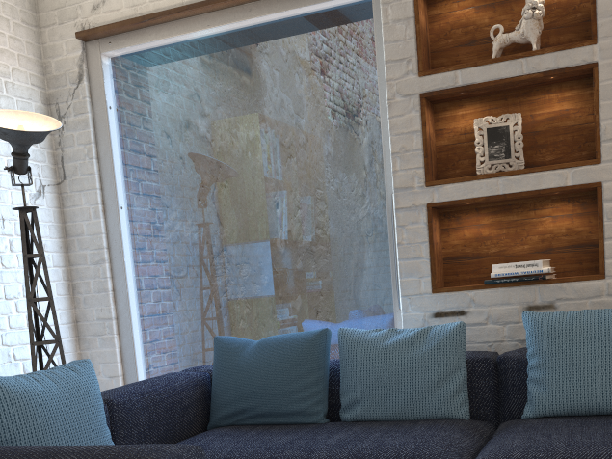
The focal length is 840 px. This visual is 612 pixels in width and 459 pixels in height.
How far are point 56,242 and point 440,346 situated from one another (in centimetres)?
219

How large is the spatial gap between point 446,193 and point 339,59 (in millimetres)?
883

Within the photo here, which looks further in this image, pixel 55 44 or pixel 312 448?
pixel 55 44

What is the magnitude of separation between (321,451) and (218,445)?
0.44 m

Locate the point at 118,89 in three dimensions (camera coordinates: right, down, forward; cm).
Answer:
(-95, -69, 448)

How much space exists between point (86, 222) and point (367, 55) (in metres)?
1.63

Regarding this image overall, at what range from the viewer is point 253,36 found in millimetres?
4226

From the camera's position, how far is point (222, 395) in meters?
3.44

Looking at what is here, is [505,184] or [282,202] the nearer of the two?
[505,184]

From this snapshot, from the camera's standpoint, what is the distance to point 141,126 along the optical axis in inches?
174

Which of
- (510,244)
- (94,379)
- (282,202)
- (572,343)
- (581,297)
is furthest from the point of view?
(282,202)

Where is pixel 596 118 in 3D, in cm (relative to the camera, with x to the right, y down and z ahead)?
(111, -41, 342)

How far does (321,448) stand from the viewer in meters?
2.76

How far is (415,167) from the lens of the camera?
144 inches

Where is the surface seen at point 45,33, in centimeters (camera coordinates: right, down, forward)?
(-132, -97, 452)

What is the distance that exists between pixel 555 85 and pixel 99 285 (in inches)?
93.1

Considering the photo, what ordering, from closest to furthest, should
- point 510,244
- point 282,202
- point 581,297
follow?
point 581,297 → point 510,244 → point 282,202

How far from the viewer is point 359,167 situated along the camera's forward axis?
4.02m

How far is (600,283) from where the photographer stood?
3372 millimetres

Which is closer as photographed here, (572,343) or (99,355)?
(572,343)

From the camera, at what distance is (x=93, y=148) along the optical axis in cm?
442

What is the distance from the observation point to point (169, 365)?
14.2 ft

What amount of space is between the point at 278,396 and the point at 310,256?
3.05 feet
